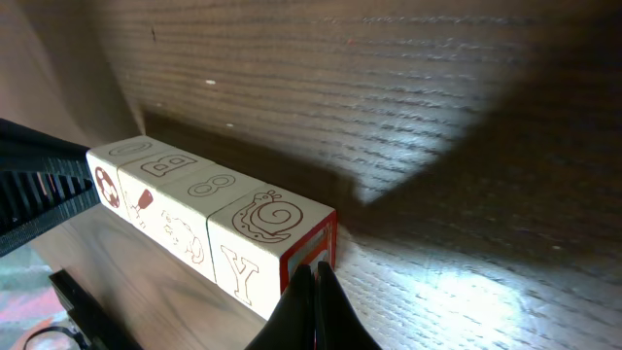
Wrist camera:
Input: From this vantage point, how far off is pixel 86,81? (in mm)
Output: 187 mm from the camera.
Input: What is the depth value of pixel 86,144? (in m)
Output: Close to 0.225 m.
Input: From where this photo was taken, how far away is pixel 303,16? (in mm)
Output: Pixel 303,16 sits about 86 mm away.
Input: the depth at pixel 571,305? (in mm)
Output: I'd estimate 71 mm.
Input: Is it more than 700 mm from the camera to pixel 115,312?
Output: No.
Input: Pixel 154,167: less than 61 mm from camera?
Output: No.
